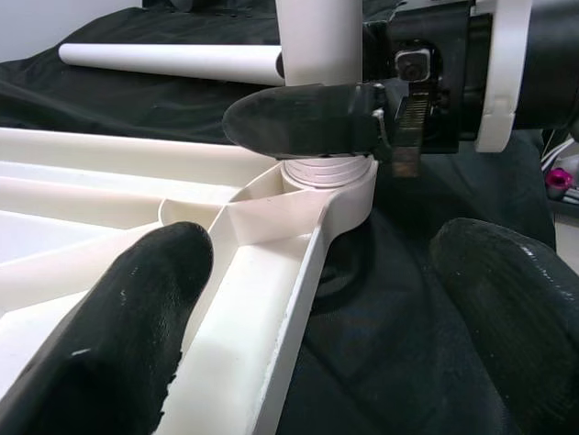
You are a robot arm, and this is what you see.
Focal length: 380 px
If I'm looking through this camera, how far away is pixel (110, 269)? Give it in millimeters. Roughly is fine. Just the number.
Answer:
70
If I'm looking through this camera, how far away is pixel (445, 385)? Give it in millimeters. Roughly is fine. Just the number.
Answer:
150
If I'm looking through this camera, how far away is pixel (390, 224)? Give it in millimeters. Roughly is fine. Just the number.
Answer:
216
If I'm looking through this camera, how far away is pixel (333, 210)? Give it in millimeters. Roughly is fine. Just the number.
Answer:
186
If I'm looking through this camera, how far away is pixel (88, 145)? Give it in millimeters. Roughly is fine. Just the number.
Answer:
256
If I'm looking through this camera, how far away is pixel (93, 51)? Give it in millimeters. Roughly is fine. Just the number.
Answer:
418
